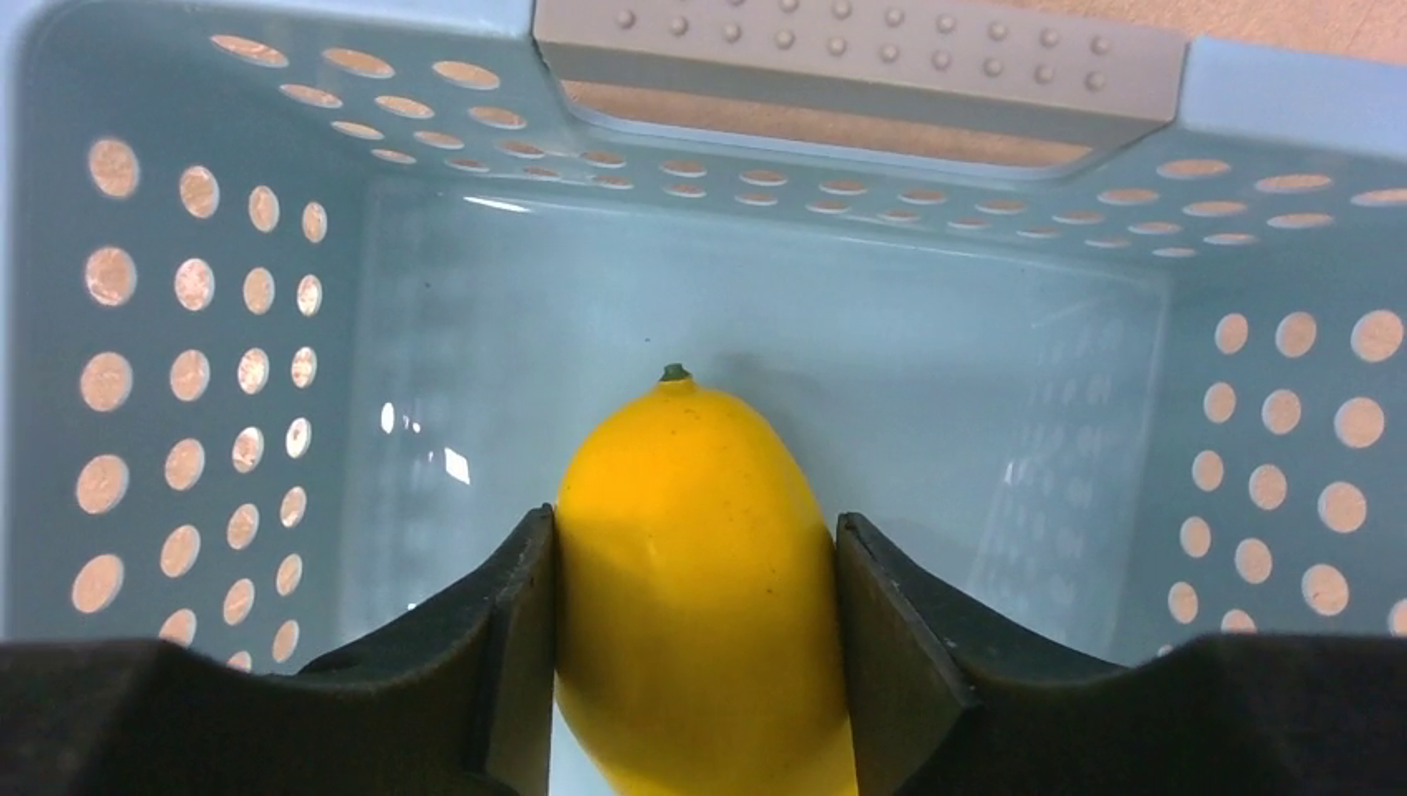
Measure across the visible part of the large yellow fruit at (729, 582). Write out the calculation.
Real span ≈ 3.9 cm
Edge pixels: (560, 599), (833, 572)
Span in the image = √((833 - 560)² + (599 - 572)²) = 274 px
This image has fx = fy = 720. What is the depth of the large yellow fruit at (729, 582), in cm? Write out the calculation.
Depth = focal length × real span / span in the image = 720 × 3.9 / 274 = 10.2 cm
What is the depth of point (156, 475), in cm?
11.1
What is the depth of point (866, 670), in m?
0.073
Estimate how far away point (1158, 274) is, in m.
0.170
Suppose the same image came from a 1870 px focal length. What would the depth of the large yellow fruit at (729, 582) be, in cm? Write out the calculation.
Depth = focal length × real span / span in the image = 1870 × 3.9 / 274 = 26.6 cm
